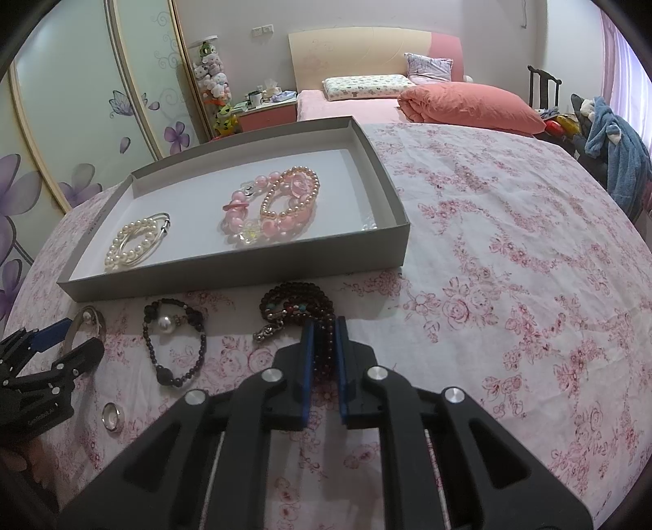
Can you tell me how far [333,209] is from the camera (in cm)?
19.5

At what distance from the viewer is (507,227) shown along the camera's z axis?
0.164 m

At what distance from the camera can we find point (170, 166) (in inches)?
10.87

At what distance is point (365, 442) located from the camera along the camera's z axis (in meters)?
0.092

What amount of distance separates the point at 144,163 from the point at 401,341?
1.641 m

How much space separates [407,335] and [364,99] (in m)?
1.729

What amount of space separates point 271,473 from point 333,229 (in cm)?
15.8

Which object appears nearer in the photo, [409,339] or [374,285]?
[409,339]

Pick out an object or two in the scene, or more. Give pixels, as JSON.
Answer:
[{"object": "dark red bead strand", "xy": [298, 301]}]

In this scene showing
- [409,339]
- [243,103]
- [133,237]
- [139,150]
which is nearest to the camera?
[409,339]

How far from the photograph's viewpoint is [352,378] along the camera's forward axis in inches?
3.08

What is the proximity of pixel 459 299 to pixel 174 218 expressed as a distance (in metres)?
0.260

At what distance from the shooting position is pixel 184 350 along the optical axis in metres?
0.131

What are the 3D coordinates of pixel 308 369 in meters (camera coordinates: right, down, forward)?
(-0.006, 0.036, 0.083)

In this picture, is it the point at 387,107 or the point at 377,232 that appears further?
the point at 387,107

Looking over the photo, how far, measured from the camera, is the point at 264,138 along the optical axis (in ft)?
0.887

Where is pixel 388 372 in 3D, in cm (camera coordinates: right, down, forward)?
(2.2, 3.6, 7.9)

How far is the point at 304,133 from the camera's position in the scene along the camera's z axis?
0.883ft
